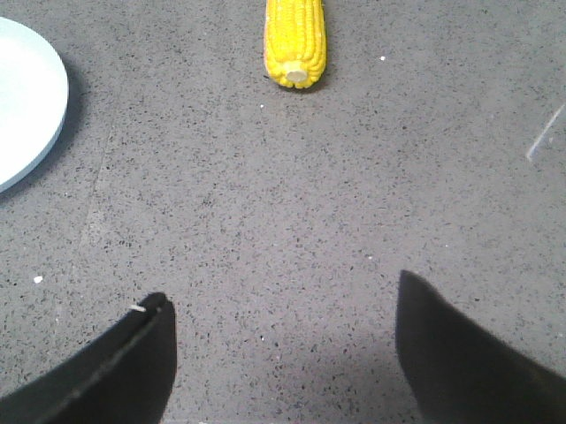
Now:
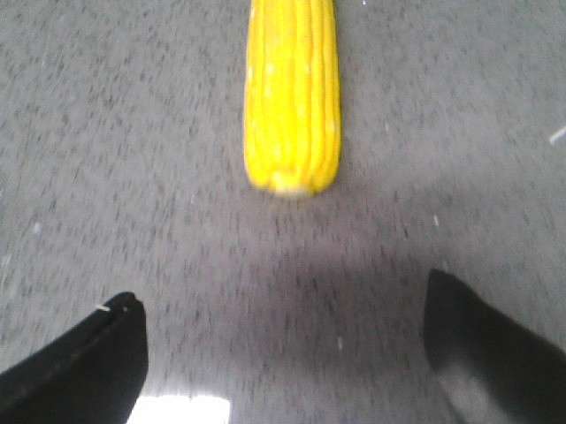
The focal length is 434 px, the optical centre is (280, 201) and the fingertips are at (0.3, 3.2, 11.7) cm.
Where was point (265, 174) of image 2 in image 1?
[278, 65]
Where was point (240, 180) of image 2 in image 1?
[263, 87]
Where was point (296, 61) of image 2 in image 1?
[296, 3]
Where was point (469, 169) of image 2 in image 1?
[417, 77]
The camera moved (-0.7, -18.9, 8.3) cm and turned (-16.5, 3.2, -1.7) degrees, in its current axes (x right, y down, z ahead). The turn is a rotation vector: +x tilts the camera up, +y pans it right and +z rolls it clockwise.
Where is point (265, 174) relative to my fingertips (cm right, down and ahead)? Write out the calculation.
Same point in image 1: (278, 65)
Lens distortion: small
Without the rotation = (278, 65) rotated by (16.5, -3.2, 1.7) degrees = (258, -91)
Shift in y = -91 - 174 = -265 px
Pixels from centre = -91 - 201 = -292 px
Depth = (focal length * move down - pixels from centre * move ahead) / shift = (434 * (-18.9) - (-292) * 8.3) / (-265) = (-8202.6 - (-2423.6)) / (-265) = -5779 / (-265) = 21.8 cm
Right of the camera = (x - centre x) * depth / focal length = (265 - 280) * 21.8 / 434 = -0.8 cm
Down from the camera = (y - centre y) * depth / focal length = (174 - 201) * 21.8 / 434 = -1.4 cm
Offset = (right, down, depth) - fingertips = (-0.8, -1.4, 21.8) - (0.3, 3.2, 11.7) = (-1.1, -4.6, 10.1) cm
If I closed now, would that point be between the fingertips? no
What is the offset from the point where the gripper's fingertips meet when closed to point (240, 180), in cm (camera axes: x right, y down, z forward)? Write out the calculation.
Same point in image 1: (263, 87)
Lens distortion: small
Without the rotation = (263, 87) rotated by (16.5, -3.2, 1.7) degrees = (241, -64)
Shift in y = -64 - 180 = -244 px
Pixels from centre = -64 - 201 = -265 px
Depth = (focal length * move down - pixels from centre * move ahead) / shift = (434 * (-18.9) - (-265) * 8.3) / (-244) = (-8202.6 - (-2199.5)) / (-244) = -6003.1 / (-244) = 24.6 cm
Right of the camera = (x - centre x) * depth / focal length = (240 - 280) * 24.6 / 434 = -2.3 cm
Down from the camera = (y - centre y) * depth / focal length = (180 - 201) * 24.6 / 434 = -1.2 cm
Offset = (right, down, depth) - fingertips = (-2.3, -1.2, 24.6) - (0.3, 3.2, 11.7) = (-2.6, -4.4, 12.9) cm
If I closed now, would that point be between the fingertips? no
